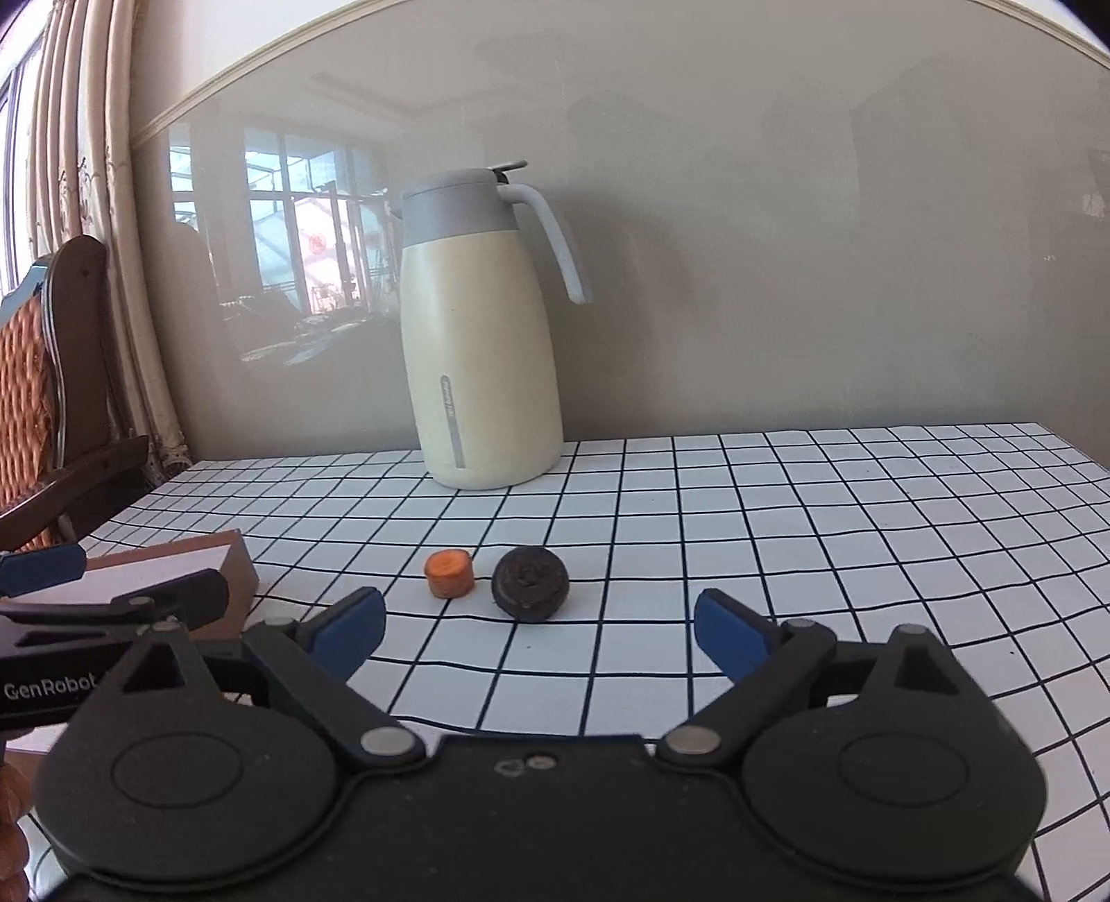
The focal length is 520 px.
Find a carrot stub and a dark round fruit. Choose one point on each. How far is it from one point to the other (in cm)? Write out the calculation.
Carrot stub: at (449, 573), depth ≈ 29.4 cm
Dark round fruit: at (531, 583), depth ≈ 27.3 cm
Offset in the image plane ≈ 4.8 cm
Depth offset = 29.4 - 27.3 = 2.1 cm
Distance = √(offset in the image plane² + depth offset²) = √(4.8² + 2.1²) = 5.2 cm
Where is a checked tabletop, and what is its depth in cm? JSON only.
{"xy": [798, 528], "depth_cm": 32.0}
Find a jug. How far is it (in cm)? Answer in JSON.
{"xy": [483, 334], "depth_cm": 39.4}
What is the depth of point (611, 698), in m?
0.22
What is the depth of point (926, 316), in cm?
42.1
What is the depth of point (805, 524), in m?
0.32
